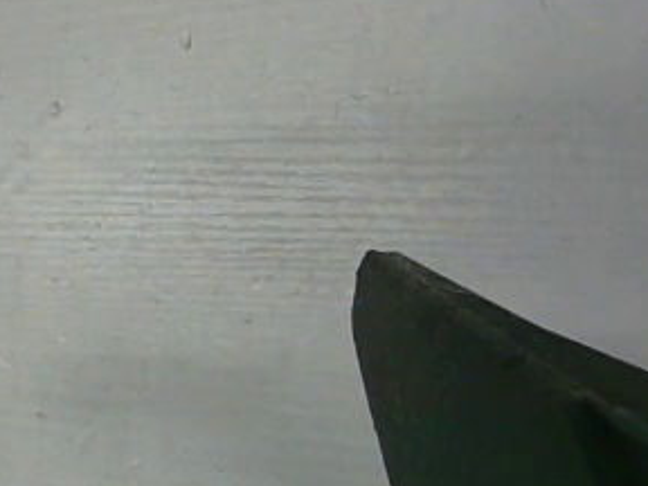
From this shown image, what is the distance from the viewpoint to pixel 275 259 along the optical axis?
228 mm

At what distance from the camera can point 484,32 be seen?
225 mm

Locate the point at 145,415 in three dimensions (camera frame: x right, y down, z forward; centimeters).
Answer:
(-4.2, 4.0, 22.9)

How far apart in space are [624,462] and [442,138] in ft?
0.467

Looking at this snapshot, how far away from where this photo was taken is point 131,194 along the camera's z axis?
0.234m

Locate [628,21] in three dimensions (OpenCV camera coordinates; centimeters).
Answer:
(6.2, -4.7, 22.1)

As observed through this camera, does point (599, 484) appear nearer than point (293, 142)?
Yes

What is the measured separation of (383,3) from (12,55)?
0.094 metres

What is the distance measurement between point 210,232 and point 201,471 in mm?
54

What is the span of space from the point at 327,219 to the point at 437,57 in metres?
0.043

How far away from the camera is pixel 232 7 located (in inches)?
9.23

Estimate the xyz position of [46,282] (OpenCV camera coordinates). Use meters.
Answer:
(-0.068, 0.010, 0.236)

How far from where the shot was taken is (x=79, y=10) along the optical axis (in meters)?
0.240

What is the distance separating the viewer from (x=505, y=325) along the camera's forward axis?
4.73 inches

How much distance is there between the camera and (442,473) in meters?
0.126

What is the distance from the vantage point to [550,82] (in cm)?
22.2

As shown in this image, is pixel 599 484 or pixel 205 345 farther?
pixel 205 345

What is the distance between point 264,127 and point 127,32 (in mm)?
43

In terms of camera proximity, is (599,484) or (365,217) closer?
(599,484)

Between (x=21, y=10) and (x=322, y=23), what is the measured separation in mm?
79

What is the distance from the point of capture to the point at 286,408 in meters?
0.225
